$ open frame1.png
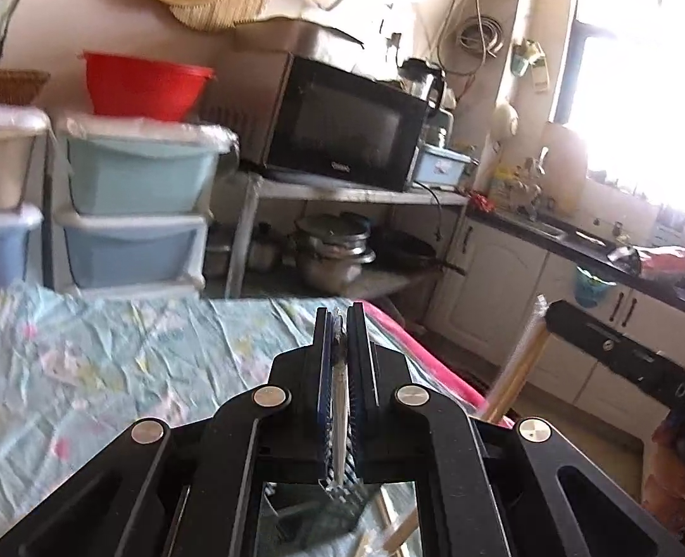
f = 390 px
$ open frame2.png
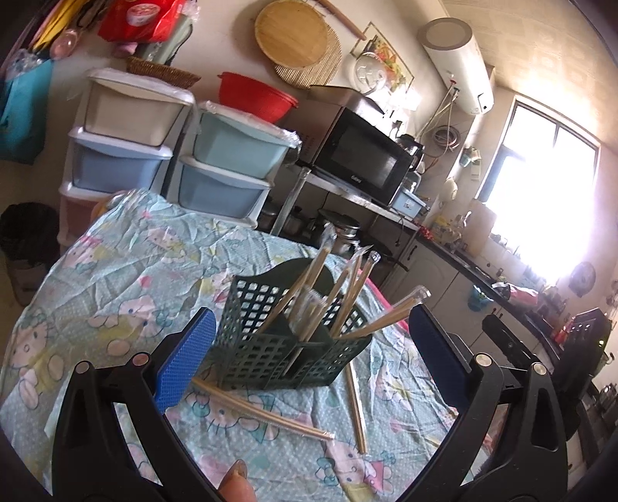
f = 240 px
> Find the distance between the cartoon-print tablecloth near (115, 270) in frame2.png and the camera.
28.0cm.
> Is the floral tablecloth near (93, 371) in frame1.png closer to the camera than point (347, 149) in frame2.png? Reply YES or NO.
YES.
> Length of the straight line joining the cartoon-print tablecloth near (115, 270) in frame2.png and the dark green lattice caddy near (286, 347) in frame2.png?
28.9cm.
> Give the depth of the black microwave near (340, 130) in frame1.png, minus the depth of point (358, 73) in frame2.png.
-19.4cm.
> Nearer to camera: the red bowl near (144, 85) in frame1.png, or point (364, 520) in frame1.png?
Point (364, 520) in frame1.png.
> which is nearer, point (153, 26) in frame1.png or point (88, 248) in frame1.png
Point (88, 248) in frame1.png.
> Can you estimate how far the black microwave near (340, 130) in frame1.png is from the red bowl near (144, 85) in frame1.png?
44.6cm.
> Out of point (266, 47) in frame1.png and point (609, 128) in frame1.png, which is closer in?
Point (266, 47) in frame1.png.
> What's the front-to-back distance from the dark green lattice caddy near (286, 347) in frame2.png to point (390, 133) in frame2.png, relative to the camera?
121.8cm.
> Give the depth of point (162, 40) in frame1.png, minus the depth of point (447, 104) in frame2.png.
-59.5cm.
